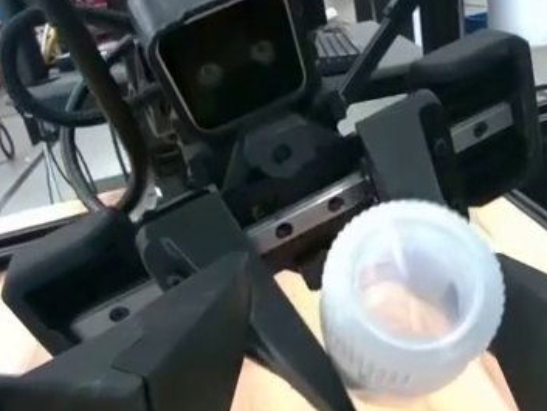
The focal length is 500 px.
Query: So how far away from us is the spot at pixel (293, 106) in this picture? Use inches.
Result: The spot at pixel (293, 106) sits about 6.9 in away.
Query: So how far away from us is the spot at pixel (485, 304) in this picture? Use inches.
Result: The spot at pixel (485, 304) sits about 3.4 in away.
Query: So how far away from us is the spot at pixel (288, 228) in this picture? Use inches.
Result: The spot at pixel (288, 228) sits about 6.9 in away.
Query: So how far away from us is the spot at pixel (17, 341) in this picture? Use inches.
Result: The spot at pixel (17, 341) sits about 19.8 in away.
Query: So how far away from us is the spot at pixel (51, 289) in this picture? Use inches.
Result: The spot at pixel (51, 289) sits about 6.4 in away.
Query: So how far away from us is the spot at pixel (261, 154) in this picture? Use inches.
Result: The spot at pixel (261, 154) sits about 6.8 in away.
